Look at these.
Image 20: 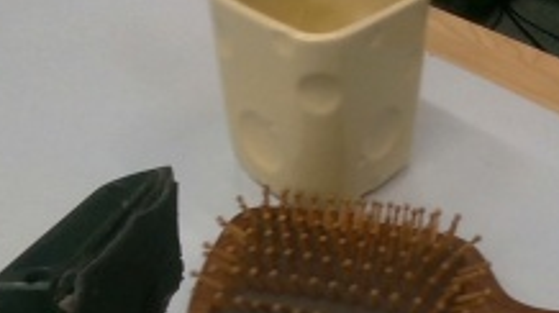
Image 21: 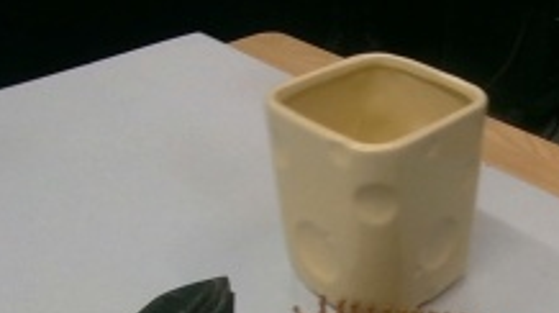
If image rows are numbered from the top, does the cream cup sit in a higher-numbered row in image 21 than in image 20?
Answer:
Yes.
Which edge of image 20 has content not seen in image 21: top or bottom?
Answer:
Bottom.
